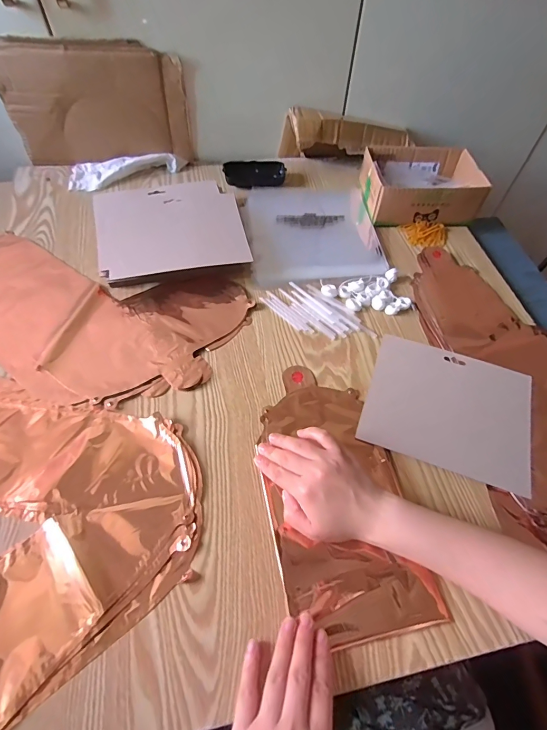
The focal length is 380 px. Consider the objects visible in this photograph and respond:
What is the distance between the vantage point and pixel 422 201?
2.017 ft

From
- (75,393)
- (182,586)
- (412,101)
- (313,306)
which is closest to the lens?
(182,586)

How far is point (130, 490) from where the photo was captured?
1.309 feet

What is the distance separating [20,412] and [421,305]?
0.54 metres

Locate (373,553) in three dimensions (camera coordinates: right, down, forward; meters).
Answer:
(0.098, 0.185, 0.372)

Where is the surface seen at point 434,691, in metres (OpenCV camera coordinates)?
(0.179, 0.360, 0.418)

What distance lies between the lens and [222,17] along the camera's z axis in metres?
0.69

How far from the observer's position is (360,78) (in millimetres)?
1055

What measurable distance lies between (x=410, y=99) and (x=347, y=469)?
3.630 feet

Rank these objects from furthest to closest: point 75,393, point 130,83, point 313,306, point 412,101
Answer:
point 412,101 > point 130,83 > point 313,306 > point 75,393

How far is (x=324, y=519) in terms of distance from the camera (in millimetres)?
357

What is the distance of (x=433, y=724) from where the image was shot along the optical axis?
1.325 feet

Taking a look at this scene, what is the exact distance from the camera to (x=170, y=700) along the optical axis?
0.31m

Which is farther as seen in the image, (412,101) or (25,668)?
(412,101)

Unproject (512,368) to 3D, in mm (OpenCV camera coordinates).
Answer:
(319, 4, 497)

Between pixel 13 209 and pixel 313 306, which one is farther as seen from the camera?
pixel 13 209

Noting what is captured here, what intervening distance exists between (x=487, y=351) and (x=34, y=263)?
0.66 metres

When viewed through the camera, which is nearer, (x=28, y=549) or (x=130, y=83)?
(x=28, y=549)

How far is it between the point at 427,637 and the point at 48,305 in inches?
23.27

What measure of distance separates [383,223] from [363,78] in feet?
2.30

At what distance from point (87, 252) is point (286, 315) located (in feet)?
1.07

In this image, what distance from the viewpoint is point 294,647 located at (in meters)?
0.32

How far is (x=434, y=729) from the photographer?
40.2cm
